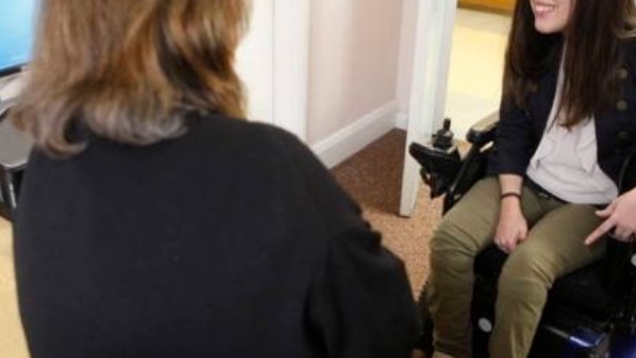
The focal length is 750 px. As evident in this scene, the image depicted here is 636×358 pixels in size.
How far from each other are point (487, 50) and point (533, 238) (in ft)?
10.3

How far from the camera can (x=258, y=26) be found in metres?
2.52

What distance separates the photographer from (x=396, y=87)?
333 cm

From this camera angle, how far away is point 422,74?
7.85ft

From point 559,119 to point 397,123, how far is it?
1.75m

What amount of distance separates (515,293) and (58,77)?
3.33 feet

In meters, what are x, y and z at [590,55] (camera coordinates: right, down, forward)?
(0.56, -0.25, 1.54)

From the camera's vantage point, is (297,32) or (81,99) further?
(297,32)

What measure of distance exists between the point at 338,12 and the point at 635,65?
143 centimetres

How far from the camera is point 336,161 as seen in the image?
3057 mm

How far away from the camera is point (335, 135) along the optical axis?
3.01 m

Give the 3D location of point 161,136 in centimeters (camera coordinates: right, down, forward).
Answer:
(-16, -4, 75)

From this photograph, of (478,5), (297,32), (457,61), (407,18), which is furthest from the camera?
(478,5)

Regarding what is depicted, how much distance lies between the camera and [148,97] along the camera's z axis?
0.76m

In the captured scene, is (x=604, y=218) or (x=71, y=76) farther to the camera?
(x=604, y=218)

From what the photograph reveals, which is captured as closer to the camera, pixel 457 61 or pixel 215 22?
pixel 215 22

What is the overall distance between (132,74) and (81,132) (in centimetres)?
8

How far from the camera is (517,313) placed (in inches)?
58.8

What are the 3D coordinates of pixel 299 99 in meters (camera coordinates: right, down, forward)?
(-0.07, -0.29, 2.72)

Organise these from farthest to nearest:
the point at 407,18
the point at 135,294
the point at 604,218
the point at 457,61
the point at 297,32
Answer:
the point at 457,61 → the point at 407,18 → the point at 297,32 → the point at 604,218 → the point at 135,294

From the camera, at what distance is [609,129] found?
5.15 feet

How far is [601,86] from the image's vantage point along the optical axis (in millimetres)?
1546
